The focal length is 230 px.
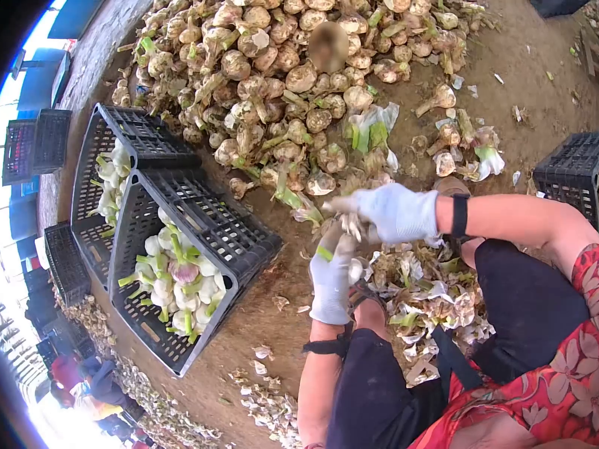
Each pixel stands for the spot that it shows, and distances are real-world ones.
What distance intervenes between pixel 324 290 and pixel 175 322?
1.466 ft

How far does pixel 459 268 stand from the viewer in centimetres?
44.5

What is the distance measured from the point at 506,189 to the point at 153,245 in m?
0.87

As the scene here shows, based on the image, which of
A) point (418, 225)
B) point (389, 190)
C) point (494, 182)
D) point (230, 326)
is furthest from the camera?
point (230, 326)

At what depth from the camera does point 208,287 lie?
51.1 cm

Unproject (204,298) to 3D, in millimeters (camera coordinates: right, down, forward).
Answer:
(-243, 183, 524)

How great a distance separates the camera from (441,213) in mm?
255

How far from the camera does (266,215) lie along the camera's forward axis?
0.54 metres

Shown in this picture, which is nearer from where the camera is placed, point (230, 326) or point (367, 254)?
point (367, 254)

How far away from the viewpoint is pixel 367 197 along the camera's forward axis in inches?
12.04

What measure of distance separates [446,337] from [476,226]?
0.24 m

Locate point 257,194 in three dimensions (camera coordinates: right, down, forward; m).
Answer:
(-0.100, -0.071, 0.538)

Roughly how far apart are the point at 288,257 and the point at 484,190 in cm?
49.8

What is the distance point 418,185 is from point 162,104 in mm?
667

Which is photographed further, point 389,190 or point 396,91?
point 396,91

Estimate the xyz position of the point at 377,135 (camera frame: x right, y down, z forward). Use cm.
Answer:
(15.5, -18.2, 42.3)

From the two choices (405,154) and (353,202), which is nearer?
(353,202)

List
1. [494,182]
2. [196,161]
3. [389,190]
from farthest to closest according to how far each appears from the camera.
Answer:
[196,161] > [494,182] > [389,190]

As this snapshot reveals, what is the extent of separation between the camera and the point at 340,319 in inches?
12.58

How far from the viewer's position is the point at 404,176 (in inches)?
17.45

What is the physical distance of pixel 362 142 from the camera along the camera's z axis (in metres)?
0.44

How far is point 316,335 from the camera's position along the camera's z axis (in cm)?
31.5

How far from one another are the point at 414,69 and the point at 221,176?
0.53 meters
